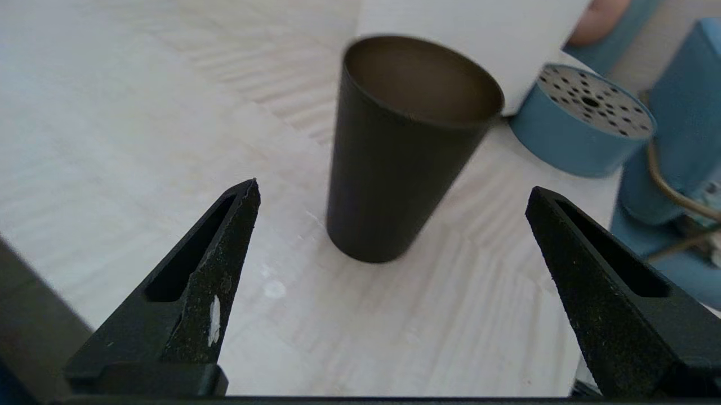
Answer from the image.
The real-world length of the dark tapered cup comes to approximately 12.7 cm.
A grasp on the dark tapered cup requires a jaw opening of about 7.1 cm.
